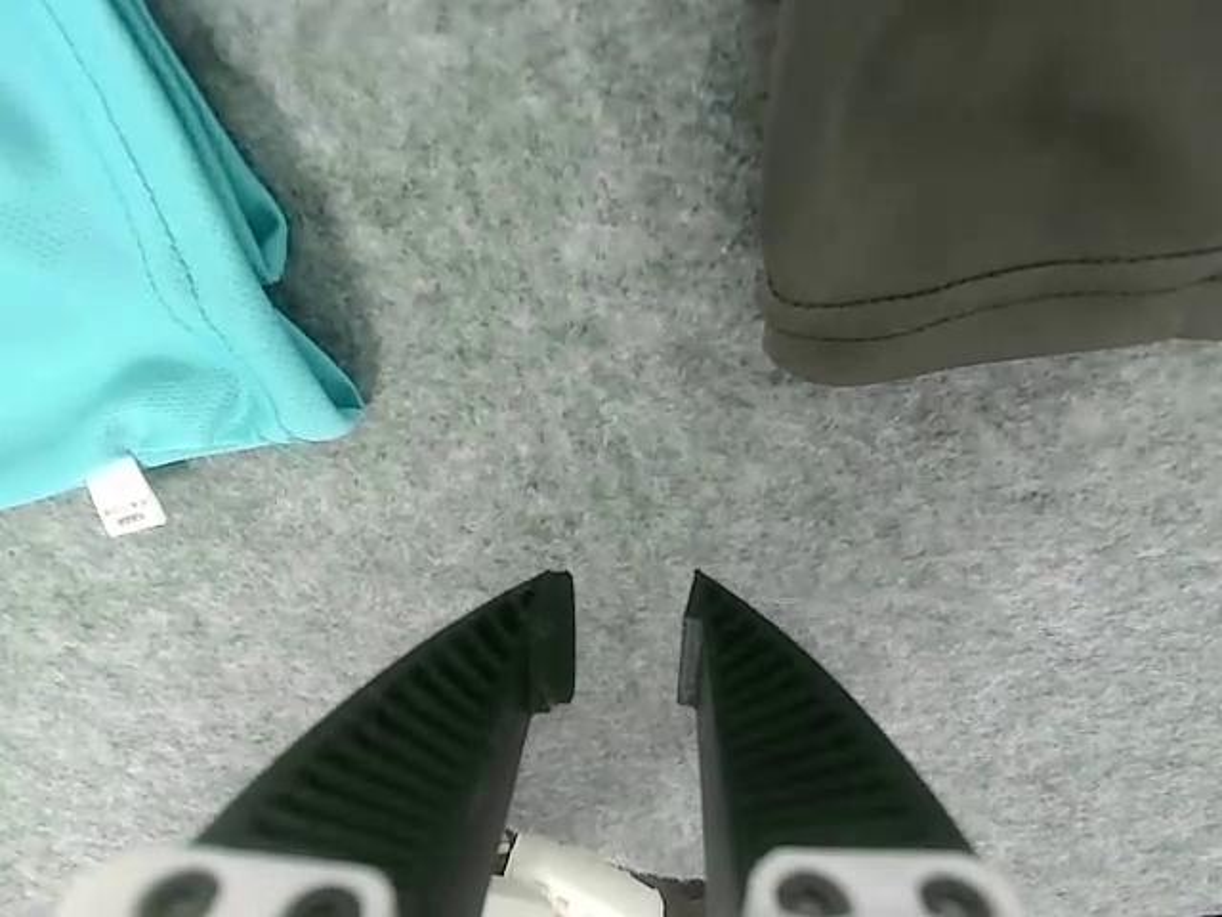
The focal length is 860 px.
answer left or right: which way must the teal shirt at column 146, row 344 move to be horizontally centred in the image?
right
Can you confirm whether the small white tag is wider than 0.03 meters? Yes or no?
no
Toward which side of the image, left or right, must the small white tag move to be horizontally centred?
right
